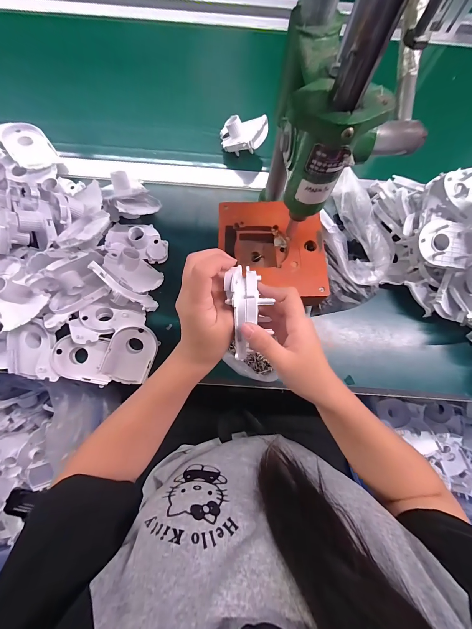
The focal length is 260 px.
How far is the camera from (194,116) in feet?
3.323

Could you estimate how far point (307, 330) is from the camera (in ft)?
0.841

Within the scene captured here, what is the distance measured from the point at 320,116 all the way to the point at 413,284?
324 mm

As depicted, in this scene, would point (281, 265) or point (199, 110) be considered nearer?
point (281, 265)

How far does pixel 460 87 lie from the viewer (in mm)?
665

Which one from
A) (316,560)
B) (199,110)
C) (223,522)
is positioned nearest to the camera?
(316,560)

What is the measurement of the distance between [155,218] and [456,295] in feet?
1.628

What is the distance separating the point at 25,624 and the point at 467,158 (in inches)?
45.07

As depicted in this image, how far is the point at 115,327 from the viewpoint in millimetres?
364

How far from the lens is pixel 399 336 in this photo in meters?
0.409

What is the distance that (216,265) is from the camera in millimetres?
221

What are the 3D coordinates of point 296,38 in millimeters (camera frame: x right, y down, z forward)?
(51, -232, 217)

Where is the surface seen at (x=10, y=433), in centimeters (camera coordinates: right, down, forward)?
(-49.6, 26.2, 56.9)

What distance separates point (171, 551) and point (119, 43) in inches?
49.86

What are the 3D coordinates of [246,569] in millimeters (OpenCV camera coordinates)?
(9, 200, 202)

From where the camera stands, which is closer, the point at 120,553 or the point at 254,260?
the point at 120,553

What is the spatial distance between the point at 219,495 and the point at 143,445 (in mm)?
102

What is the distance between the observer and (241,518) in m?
0.242

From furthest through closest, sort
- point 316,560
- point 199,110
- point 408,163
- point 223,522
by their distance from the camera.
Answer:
point 199,110, point 408,163, point 223,522, point 316,560

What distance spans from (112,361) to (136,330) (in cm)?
5.6

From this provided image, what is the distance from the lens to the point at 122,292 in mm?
354

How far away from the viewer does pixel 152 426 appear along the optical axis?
29.5cm

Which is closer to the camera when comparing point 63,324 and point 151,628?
point 151,628
